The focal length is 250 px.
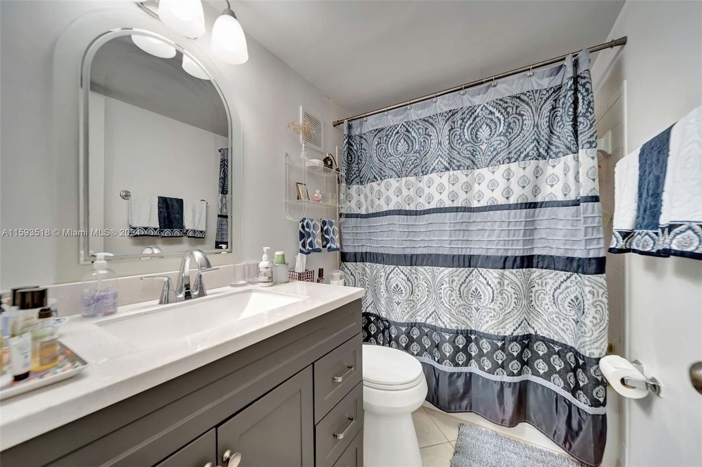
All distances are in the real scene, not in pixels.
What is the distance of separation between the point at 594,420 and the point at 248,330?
5.66 ft

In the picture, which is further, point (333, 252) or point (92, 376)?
point (333, 252)

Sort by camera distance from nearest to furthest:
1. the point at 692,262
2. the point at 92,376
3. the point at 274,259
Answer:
the point at 92,376
the point at 692,262
the point at 274,259

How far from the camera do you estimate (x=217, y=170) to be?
1.16m

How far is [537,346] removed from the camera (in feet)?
4.58

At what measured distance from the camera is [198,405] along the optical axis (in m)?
0.53

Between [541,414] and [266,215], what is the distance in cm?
192

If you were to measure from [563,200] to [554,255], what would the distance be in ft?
0.98

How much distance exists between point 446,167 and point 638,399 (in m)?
1.44

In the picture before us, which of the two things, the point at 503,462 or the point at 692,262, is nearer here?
the point at 692,262

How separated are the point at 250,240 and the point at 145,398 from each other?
0.89 m

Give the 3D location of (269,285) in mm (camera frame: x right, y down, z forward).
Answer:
(-399, 253, 1202)

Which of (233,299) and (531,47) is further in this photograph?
(531,47)

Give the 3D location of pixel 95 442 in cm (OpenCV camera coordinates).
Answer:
(-41, 34, 40)

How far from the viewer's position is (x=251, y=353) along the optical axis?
0.63 meters

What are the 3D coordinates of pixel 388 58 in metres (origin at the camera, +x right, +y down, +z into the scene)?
(0.23, -1.07, 1.50)

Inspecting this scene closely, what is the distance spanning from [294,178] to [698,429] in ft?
6.14

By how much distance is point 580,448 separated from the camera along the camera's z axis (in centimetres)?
125

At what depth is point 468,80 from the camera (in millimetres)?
1723

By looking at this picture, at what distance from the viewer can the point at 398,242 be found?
1.80 meters

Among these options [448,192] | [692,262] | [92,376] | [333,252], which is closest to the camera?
[92,376]

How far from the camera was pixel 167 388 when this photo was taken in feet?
1.58

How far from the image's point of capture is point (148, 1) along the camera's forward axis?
95cm
